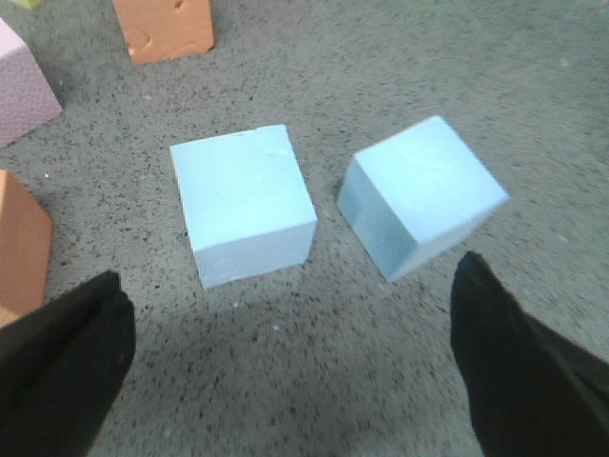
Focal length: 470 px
To make space for a caption beside the pink block located at (29, 102), away from the blue block located at (250, 216), should the image be padded on the left or right edge?
(1) right
(2) left
(2)
Counting pixel columns from the left edge, does the pink block located at (29, 102) come after the middle column?
(1) yes
(2) no
(2)
